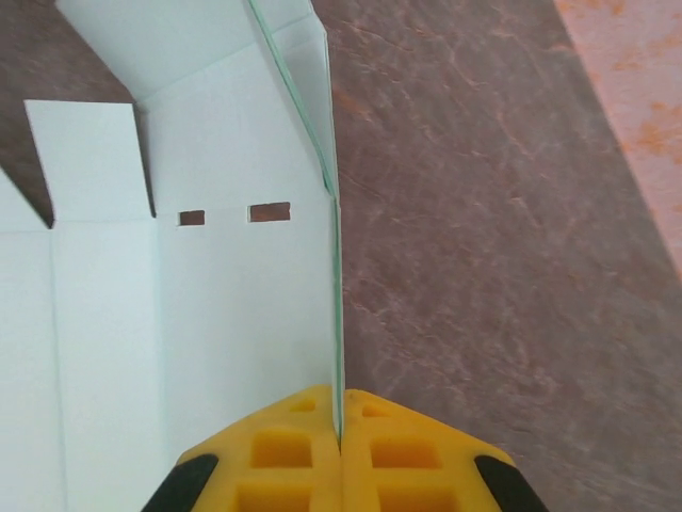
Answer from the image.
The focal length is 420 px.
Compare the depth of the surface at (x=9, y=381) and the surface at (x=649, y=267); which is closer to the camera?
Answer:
surface at (x=9, y=381)
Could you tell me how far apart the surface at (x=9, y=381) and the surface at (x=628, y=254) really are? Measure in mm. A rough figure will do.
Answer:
453
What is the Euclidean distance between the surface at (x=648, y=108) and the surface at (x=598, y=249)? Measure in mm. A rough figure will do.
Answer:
132
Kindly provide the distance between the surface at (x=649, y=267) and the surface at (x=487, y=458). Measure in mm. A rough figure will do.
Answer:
426
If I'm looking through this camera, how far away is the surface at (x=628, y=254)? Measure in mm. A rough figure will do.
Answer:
380
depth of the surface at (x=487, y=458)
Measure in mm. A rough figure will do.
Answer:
63
